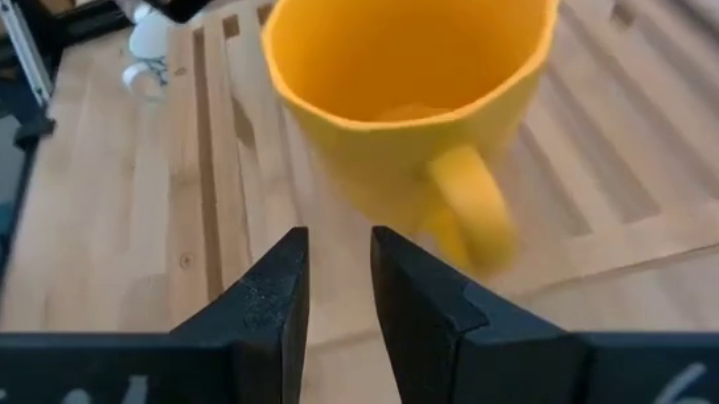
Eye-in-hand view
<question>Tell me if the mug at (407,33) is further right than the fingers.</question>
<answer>Yes.</answer>
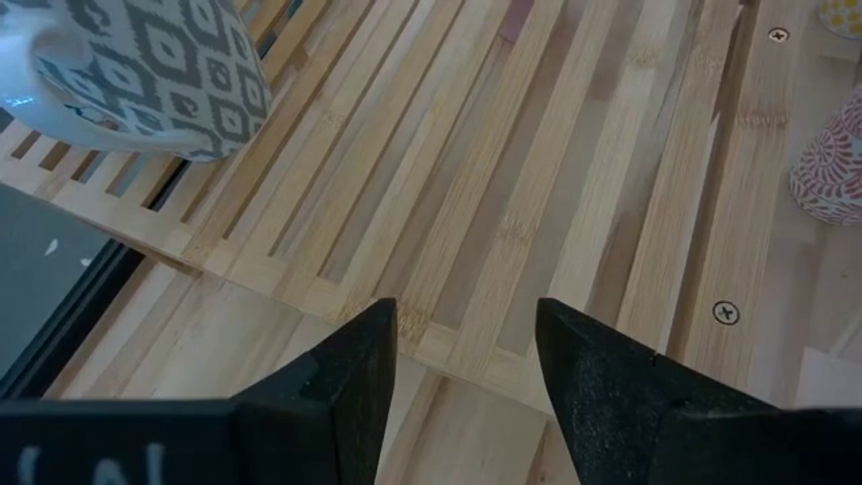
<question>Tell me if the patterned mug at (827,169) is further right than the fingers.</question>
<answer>Yes.</answer>
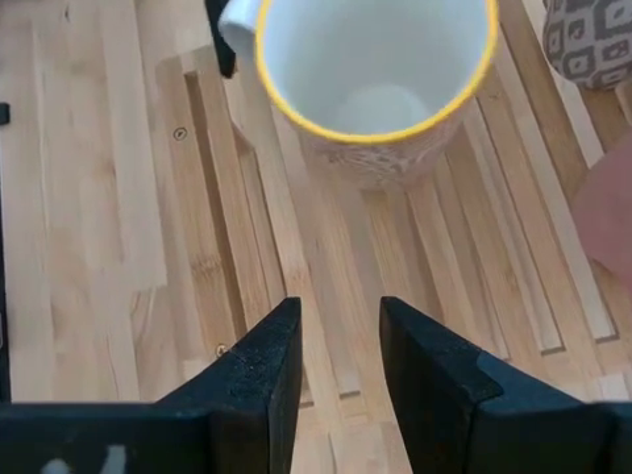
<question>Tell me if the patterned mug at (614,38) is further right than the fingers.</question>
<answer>Yes.</answer>
